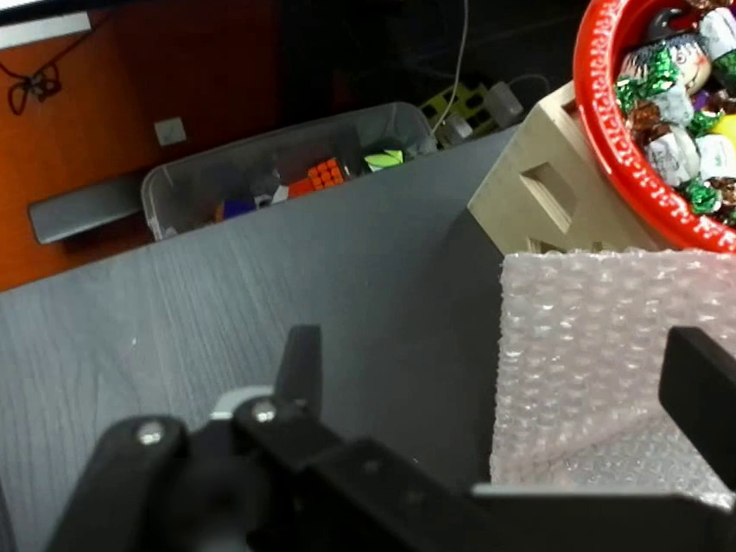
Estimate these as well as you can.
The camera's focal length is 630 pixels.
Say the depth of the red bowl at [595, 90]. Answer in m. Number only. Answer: 0.270
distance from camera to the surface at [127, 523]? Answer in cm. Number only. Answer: 8.7
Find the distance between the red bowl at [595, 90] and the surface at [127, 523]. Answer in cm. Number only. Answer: 25.1
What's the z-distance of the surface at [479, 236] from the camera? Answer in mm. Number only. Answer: 450
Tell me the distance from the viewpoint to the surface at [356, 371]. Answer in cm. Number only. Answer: 41.4
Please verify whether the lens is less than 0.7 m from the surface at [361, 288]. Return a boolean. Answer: true
